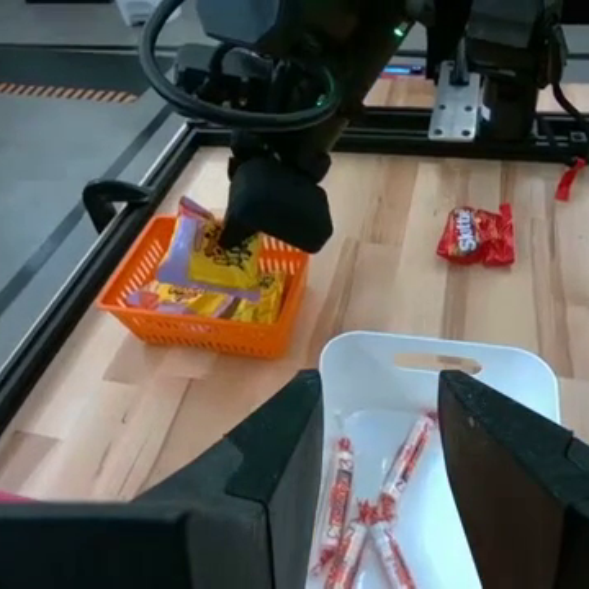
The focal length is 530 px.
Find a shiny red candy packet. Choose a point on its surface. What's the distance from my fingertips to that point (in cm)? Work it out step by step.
Where the fingertips would meet: pixel (382, 392), depth ≈ 11.0 cm
Shiny red candy packet: pixel (476, 239), depth ≈ 47.3 cm
Ahead = object depth - fingertip depth = 47.3 - 11.0 = 36.3 cm
Right of the fingertips ≈ 11.8 cm
Down from the fingertips ≈ -7.2 cm
Straight-line distance = √(ahead² + right² + down²) = √(36.3² + 11.8² + (-7.2)²) = 38.8 cm
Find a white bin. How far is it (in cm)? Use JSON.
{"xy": [382, 393], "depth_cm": 36.7}
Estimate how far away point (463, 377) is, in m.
0.102
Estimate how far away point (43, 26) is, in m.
3.427
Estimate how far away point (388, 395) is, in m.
0.368
